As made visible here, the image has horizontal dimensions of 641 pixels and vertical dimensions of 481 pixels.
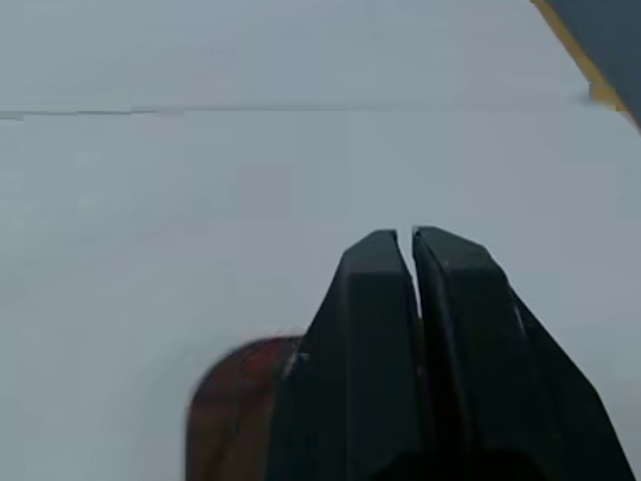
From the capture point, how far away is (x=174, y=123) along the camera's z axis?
0.228 meters

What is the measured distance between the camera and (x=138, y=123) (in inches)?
8.91

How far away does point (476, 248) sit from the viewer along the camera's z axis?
0.084 meters

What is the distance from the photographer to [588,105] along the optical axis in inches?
10.24

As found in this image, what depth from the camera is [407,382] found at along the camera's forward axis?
0.065 meters

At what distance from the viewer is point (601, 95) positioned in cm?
26.8

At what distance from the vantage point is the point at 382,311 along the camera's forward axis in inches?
2.81
